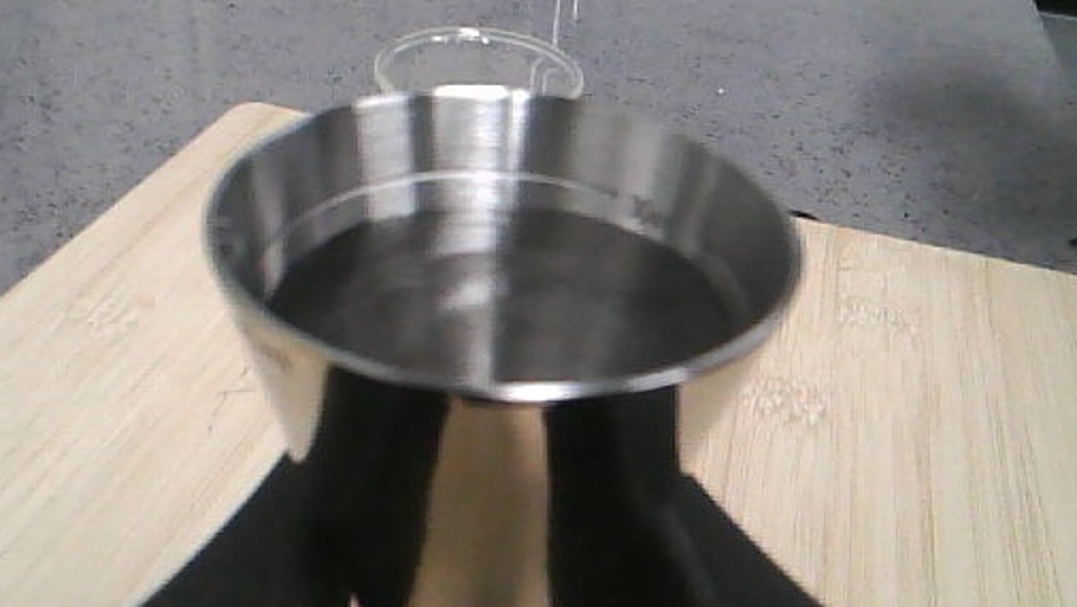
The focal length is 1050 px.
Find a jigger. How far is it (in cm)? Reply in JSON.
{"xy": [505, 297], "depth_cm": 10.1}
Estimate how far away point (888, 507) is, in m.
0.219
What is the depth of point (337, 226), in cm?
9.9
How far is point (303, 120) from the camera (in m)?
0.094
